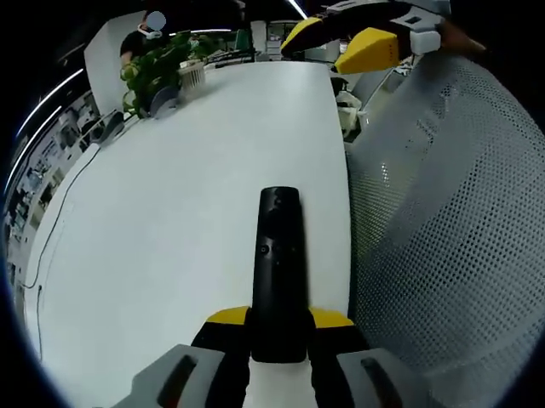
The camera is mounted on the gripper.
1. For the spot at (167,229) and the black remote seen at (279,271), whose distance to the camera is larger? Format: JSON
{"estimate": "spot at (167,229)"}
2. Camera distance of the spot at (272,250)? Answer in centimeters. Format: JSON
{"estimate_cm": 13.1}
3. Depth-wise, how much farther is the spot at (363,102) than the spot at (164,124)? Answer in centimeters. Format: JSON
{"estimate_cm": 40.9}
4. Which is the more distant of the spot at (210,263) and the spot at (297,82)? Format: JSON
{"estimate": "spot at (297,82)"}
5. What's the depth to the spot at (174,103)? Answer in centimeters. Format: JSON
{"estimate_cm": 38.4}
